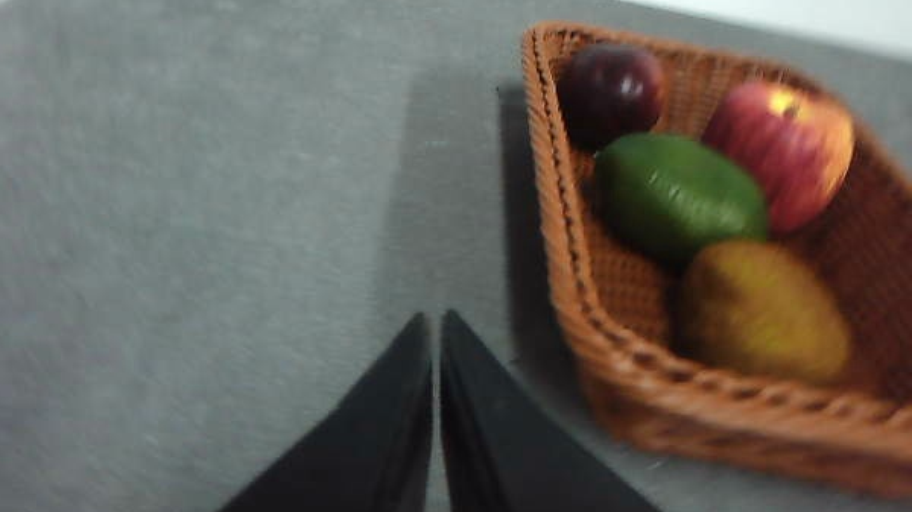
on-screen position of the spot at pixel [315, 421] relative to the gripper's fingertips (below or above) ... Below.
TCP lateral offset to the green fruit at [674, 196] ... 10.4 cm to the right.
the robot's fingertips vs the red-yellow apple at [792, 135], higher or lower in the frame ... Lower.
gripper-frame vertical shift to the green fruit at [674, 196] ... 4.9 cm down.
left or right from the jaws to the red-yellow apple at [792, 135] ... Right.
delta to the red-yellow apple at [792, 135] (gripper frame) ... 17.1 cm to the right, 3.3 cm down and 21.5 cm forward.
